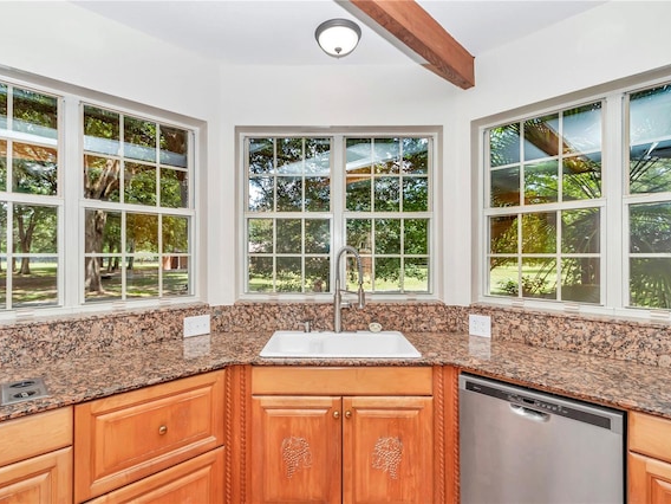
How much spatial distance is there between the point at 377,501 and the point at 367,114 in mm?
2130

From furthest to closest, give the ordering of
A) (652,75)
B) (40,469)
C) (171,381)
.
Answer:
1. (652,75)
2. (171,381)
3. (40,469)

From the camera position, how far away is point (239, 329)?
2140mm

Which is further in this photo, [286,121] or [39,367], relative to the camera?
[286,121]

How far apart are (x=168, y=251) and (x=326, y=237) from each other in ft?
3.37

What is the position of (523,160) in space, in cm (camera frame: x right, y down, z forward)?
(116, -56, 210)

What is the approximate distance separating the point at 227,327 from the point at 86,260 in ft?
2.84

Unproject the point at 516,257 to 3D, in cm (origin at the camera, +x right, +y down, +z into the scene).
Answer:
(113, 3, 211)

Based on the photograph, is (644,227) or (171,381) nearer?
(171,381)

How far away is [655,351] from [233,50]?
268cm

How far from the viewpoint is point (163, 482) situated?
1.37 meters

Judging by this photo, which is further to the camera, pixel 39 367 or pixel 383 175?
pixel 383 175

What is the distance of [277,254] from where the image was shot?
7.60ft

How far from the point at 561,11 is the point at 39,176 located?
2816mm

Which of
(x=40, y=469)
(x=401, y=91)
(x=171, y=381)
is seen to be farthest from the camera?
(x=401, y=91)

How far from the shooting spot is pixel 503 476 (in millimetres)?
1437

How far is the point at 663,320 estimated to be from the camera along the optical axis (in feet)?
5.42

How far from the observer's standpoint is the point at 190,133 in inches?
87.4

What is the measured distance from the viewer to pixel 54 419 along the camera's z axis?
1.13 metres

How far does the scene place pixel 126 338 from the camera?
69.9 inches

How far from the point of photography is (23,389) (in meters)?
1.20

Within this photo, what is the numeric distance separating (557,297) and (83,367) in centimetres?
247

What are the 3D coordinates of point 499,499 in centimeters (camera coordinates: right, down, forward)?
(70, 106, 145)
